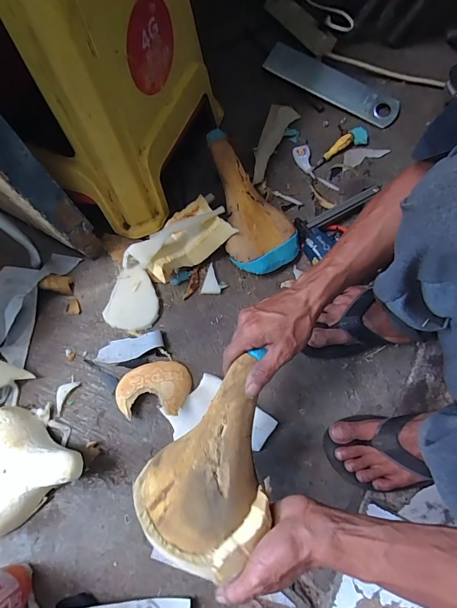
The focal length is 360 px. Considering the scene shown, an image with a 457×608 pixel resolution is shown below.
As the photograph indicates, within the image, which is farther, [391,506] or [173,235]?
[173,235]

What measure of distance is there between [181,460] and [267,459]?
199 mm

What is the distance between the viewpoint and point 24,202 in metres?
0.508

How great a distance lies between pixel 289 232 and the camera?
66.7cm

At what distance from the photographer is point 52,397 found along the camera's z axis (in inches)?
24.32

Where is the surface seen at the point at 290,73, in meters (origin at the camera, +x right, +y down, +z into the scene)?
(0.139, -0.516, 0.810)

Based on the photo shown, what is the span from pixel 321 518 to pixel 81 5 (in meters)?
0.589

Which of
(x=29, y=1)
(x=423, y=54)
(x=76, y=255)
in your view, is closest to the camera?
(x=29, y=1)

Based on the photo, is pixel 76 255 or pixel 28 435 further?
pixel 76 255

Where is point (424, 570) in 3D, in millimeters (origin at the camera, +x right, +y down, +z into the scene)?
(178, 243, 330)

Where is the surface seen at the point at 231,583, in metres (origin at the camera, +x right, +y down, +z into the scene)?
(0.003, 0.283, 0.366)

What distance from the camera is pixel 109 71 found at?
1.504ft

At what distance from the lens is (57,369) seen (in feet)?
2.073

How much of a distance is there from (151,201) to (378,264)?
0.423m

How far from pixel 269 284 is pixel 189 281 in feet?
0.496

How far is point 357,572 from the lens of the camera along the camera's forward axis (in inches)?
13.54

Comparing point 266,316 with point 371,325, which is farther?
point 371,325

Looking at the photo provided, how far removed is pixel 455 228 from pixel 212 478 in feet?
1.127

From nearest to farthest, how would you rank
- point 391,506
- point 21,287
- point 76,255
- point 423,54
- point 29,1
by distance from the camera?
point 29,1
point 391,506
point 21,287
point 76,255
point 423,54

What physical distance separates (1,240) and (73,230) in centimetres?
20.3

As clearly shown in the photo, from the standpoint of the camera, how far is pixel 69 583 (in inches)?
20.89

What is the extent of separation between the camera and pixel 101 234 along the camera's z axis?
0.701 metres

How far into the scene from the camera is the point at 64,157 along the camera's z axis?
568 mm
